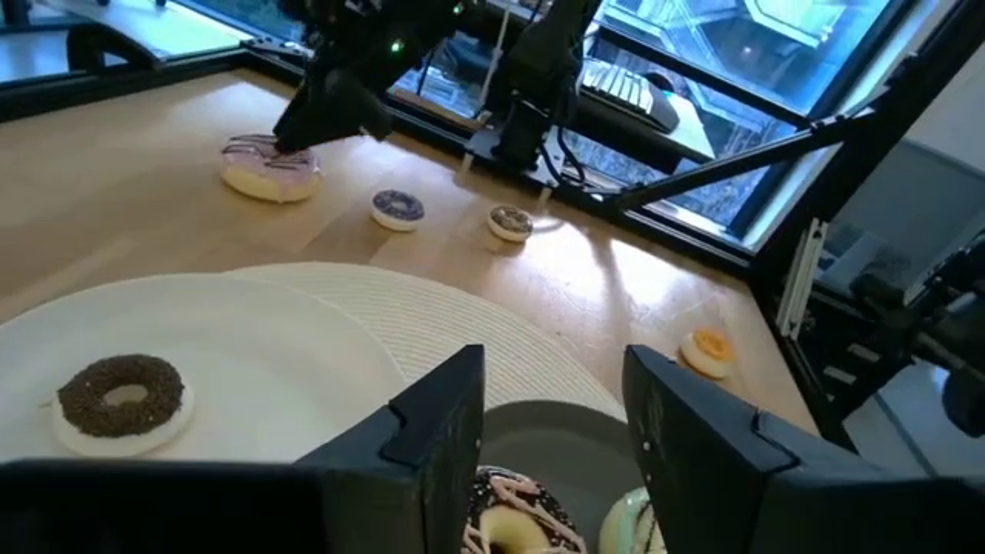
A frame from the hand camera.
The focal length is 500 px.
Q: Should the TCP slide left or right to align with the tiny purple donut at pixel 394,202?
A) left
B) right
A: A) left
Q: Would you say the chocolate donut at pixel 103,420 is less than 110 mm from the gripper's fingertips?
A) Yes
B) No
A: B) No
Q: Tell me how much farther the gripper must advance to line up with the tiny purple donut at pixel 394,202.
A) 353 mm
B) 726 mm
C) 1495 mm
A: A) 353 mm
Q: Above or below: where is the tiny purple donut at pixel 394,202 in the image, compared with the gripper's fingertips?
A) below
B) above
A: B) above
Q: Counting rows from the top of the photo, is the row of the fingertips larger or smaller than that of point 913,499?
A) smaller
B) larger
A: A) smaller
